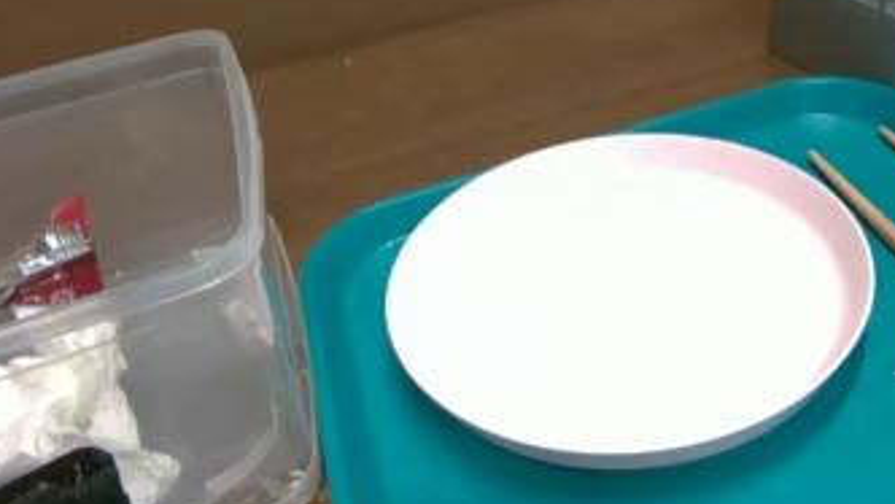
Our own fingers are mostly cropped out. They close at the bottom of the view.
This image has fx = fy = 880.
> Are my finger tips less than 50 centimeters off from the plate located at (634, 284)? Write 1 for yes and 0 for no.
1
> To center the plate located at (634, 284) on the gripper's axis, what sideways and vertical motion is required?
right: 3.4 centimeters, down: 11.6 centimeters
